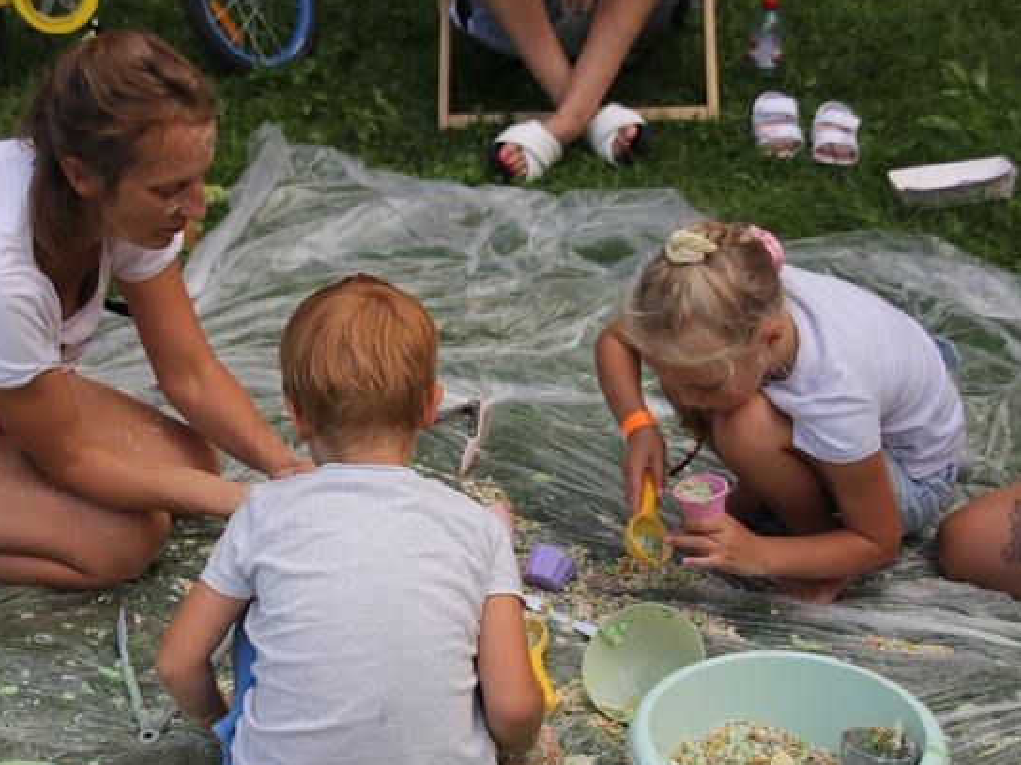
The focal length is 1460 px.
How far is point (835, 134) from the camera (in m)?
3.898
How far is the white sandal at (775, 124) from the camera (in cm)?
402.0
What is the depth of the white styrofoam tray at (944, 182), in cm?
365.4
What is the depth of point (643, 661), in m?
2.328
